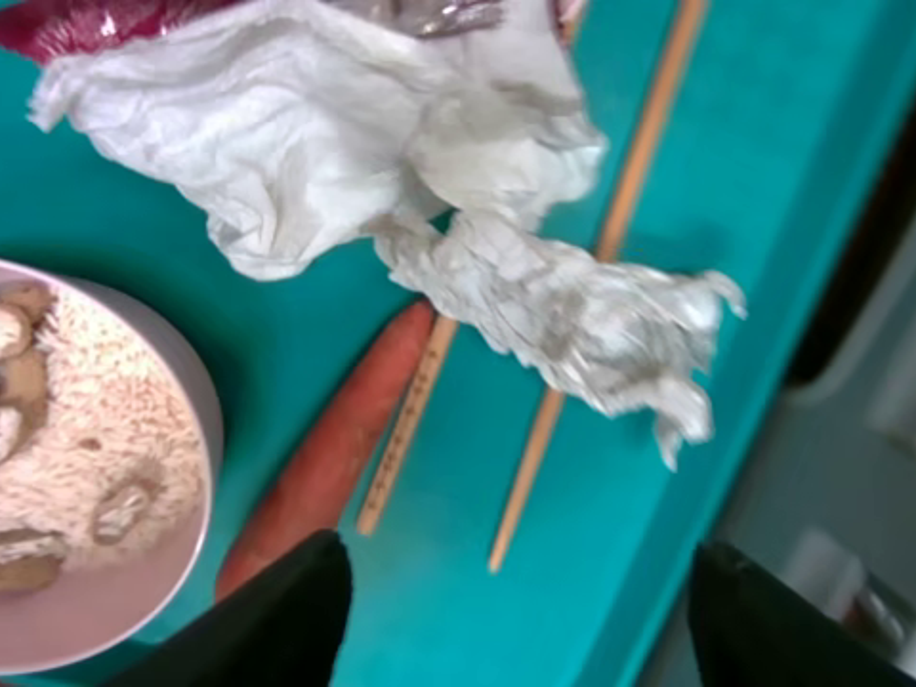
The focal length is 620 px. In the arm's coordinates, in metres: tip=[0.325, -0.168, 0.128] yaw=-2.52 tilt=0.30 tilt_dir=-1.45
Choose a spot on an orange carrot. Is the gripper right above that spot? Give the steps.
Orange carrot: at (298, 512)
Spot straight below the gripper: (465, 371)
Gap right in the image ≈ -0.056 m
Gap up in the image ≈ -0.041 m
Image right, in the arm's axes = (cos(yaw), sin(yaw)) = (cos(-2.52), sin(-2.52)) = (-0.813, -0.582)
Image up, in the arm's axes = (-sin(yaw), cos(yaw)) = (0.582, -0.813)
Move = gap right · image right + gap up · image up = -0.056 · (-0.813, -0.582) + (-0.041) · (0.582, -0.813) = (0.022, 0.066) m
Goal = tip + move = (0.325, -0.168) + (0.022, 0.066) = (0.347, -0.102) m
Distance to move = √(0.022² + 0.066²) = 0.070 m
Lined up (within 0.02 m)? 0.070 ≥ 0.02, so no
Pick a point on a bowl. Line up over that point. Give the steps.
Bowl: at (31, 632)
Spot straight below the gripper: (465, 371)
Gap right in the image ≈ -0.132 m
Gap up in the image ≈ -0.069 m
Image right, in the arm's axes = (cos(yaw), sin(yaw)) = (cos(-2.52), sin(-2.52)) = (-0.813, -0.582)
Image up, in the arm's axes = (-sin(yaw), cos(yaw)) = (0.582, -0.813)
Move = gap right · image right + gap up · image up = -0.132 · (-0.813, -0.582) + (-0.069) · (0.582, -0.813) = (0.067, 0.133) m
Goal = tip + move = (0.325, -0.168) + (0.067, 0.133) = (0.392, -0.035) m
Distance to move = √(0.067² + 0.133²) = 0.149 m
Lined up before the move (within 0.02 m)? 0.149 ≥ 0.02, so no
